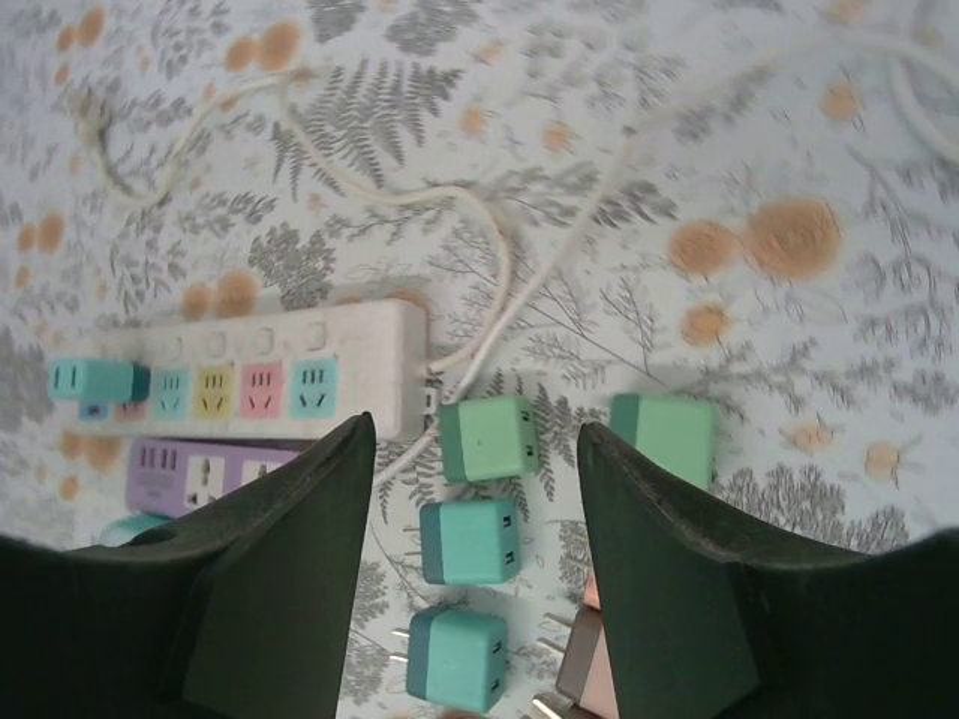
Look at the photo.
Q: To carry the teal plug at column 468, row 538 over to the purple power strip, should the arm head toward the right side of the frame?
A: No.
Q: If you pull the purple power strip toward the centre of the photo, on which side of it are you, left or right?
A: Right.
